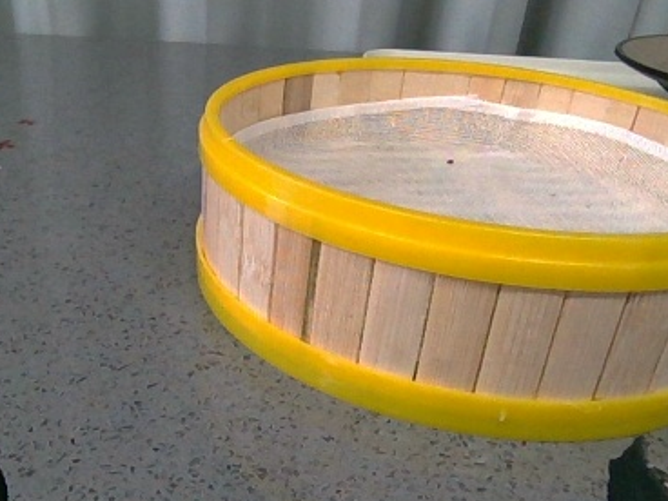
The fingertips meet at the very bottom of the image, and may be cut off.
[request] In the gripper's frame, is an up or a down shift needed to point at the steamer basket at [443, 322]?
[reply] Down.
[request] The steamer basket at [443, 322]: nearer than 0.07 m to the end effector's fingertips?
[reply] No.
